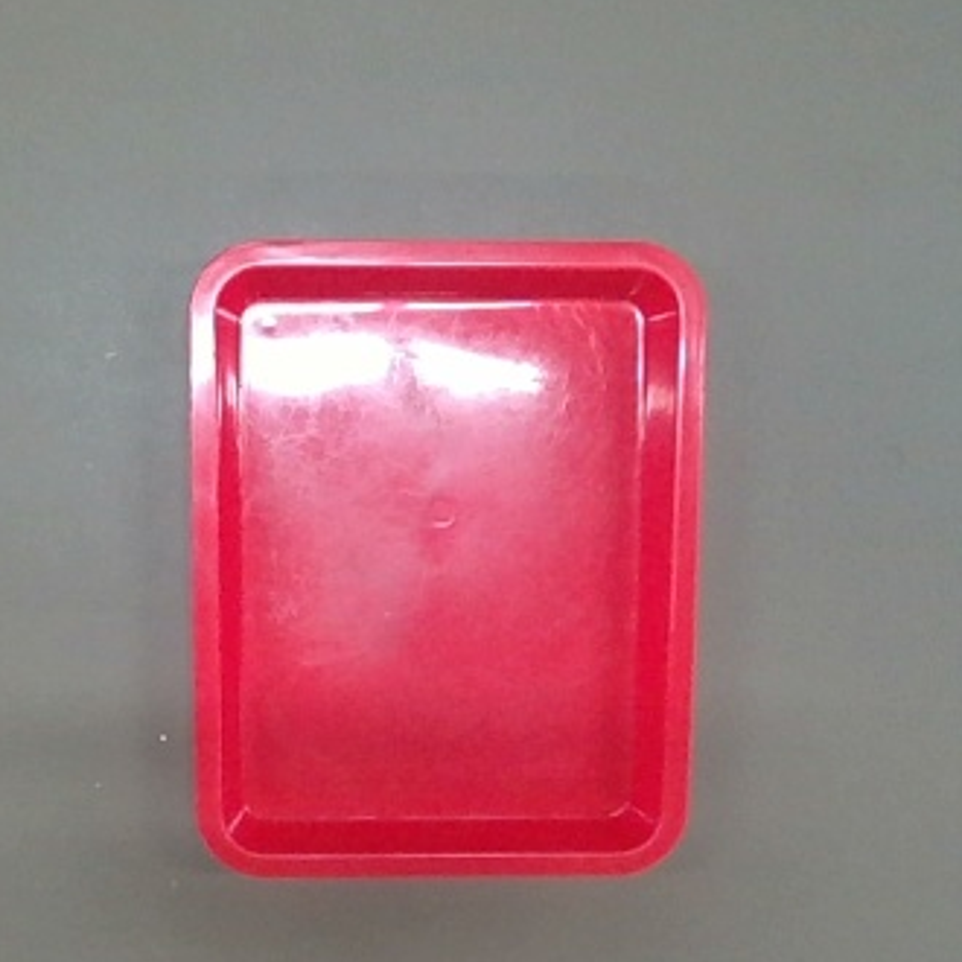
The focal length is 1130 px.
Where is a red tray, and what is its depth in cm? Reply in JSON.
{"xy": [447, 435], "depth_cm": 61.1}
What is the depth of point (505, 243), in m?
0.57
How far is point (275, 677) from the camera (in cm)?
62.6
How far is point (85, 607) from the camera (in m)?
0.62
